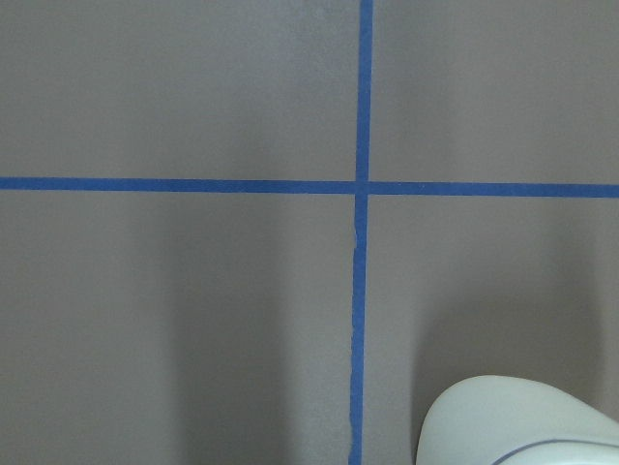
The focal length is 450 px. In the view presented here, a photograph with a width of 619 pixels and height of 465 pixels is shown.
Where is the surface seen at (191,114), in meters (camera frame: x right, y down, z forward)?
(-0.094, -0.091, 0.351)

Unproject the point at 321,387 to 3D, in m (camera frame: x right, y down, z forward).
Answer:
(0.008, 0.122, 0.349)

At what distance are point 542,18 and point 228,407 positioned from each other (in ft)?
1.265

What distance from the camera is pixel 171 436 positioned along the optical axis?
0.354 m

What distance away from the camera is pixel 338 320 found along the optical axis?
13.71 inches

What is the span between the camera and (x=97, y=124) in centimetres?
35.4

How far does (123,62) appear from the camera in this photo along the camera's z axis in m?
0.353

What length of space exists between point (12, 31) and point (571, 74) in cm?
44.0

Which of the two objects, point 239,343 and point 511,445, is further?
point 239,343

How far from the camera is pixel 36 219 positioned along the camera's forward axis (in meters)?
0.357

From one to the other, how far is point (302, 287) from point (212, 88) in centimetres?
17.0

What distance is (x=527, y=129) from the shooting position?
0.341 m

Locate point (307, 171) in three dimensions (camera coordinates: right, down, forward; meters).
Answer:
(-0.003, -0.046, 0.348)

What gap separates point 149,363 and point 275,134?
0.677ft

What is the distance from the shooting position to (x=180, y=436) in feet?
1.162

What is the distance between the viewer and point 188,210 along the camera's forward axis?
352 mm

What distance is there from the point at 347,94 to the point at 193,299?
7.88 inches

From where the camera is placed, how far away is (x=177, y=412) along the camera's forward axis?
1.161 ft

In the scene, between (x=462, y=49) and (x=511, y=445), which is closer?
(x=511, y=445)

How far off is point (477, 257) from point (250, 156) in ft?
0.628
